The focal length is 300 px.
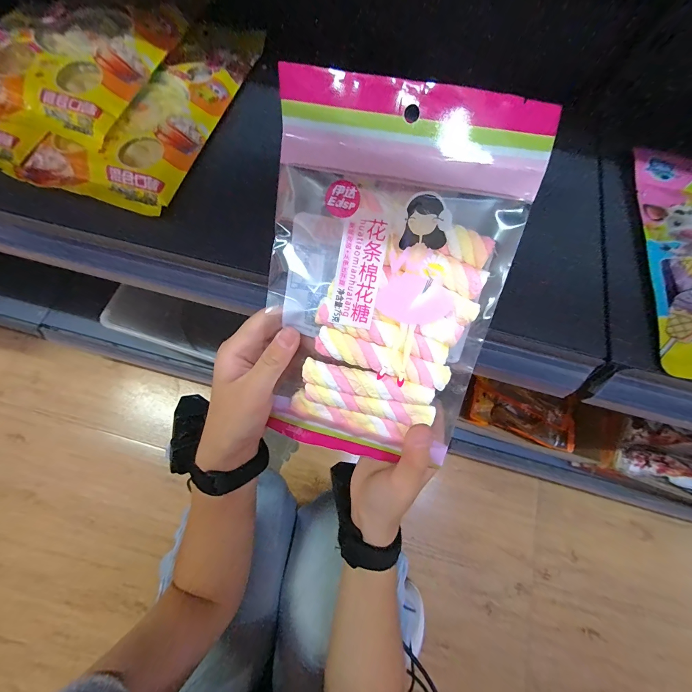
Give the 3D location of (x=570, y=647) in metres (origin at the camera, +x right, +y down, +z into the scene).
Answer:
(0.462, 0.621, 0.618)

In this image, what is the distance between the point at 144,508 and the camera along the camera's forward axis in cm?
67.6

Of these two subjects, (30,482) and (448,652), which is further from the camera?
(30,482)

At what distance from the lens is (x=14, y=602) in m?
0.613

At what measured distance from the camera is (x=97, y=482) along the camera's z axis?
69.5 centimetres

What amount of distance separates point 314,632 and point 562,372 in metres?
0.385

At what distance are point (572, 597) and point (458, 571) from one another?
0.820 feet

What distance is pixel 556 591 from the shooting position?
64.5cm

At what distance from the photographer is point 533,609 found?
0.635m

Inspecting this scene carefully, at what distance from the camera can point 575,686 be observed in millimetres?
605

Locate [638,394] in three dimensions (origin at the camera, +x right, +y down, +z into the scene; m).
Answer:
(0.261, 0.044, 0.268)

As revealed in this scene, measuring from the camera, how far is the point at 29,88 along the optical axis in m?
0.283

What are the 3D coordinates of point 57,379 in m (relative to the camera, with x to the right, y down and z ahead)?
(-0.729, 0.085, 0.758)

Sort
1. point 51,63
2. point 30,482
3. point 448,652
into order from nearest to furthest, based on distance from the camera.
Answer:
point 51,63 → point 448,652 → point 30,482

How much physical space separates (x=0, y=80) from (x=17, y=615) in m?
0.921

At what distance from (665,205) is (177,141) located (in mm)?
505

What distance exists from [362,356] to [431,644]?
2.455ft

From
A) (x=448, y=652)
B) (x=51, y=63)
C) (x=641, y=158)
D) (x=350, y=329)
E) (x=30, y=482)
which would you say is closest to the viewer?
(x=350, y=329)

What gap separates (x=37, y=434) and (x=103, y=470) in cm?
18.6

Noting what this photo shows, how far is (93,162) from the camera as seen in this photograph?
286 millimetres

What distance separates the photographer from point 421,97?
5.94 inches

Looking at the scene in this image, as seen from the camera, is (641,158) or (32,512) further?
(32,512)

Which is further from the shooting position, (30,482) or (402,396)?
(30,482)
